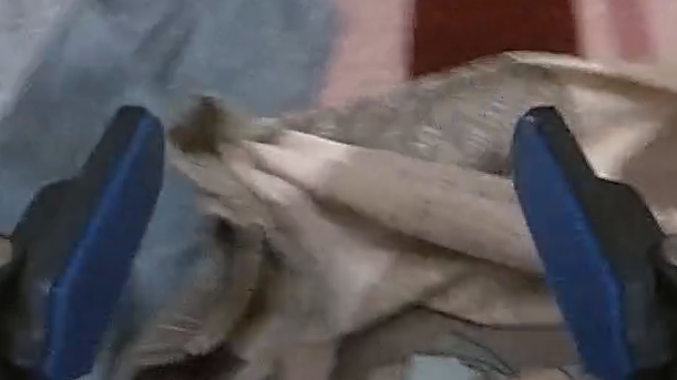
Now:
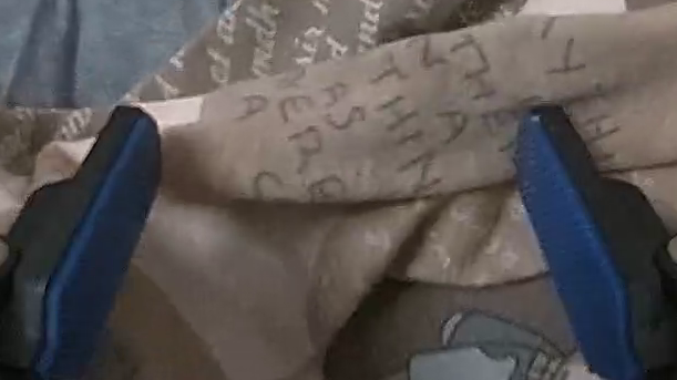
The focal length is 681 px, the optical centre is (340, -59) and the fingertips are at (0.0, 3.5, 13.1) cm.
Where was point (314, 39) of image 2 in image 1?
[432, 135]
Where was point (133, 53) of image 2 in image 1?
[228, 83]
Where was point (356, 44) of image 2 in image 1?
[464, 161]
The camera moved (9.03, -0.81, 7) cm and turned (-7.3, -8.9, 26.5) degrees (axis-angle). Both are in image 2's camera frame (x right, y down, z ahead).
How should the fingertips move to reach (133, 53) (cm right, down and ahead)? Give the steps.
In image 1: (228, 83)
Lens distortion: small
Corrected for the turn = (228, 83) rotated by (7.3, 8.9, -26.5) degrees = (386, 7)
Parallax in x = 386 - 133 = 253 px
Pixels from centre = 386 - 340 = 46 px
Depth = (focal length * move right - pixels from centre * move ahead) / parallax = (681 * 9.03 - 46 * 7) / 253 = (6149.43 - 322) / 253 = 5827.43 / 253 = 23.0 cm
Right of the camera: about -7.3 cm
Down from the camera: about 4.0 cm
Offset = (right, down, depth) - fingertips = (-7.3, 4.0, 23.0) - (0.0, 3.5, 13.1) = (-7.3, 0.5, 9.9) cm
If I closed now, would that point be between the fingertips? no
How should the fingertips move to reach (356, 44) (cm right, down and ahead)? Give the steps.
In image 1: (464, 161)
Lens distortion: small
Corrected for the turn = (464, 161) rotated by (7.3, 8.9, -26.5) degrees = (638, -24)
Parallax in x = 638 - 356 = 282 px
Pixels from centre = 638 - 340 = 298 px
Depth = (focal length * move right - pixels from centre * move ahead) / parallax = (681 * 9.03 - 298 * 7) / 282 = (6149.43 - 2086) / 282 = 4063.43 / 282 = 14.4 cm
Right of the camera = (x - centre x) * depth / focal length = (356 - 340) * 14.4 / 681 = 0.3 cm
Down from the camera = (y - centre y) * depth / focal length = (44 - (-59)) * 14.4 / 681 = 2.2 cm
Offset = (right, down, depth) - fingertips = (0.3, 2.2, 14.4) - (0.0, 3.5, 13.1) = (0.3, -1.3, 1.3) cm
If I closed now, would that point be between the fingertips? no
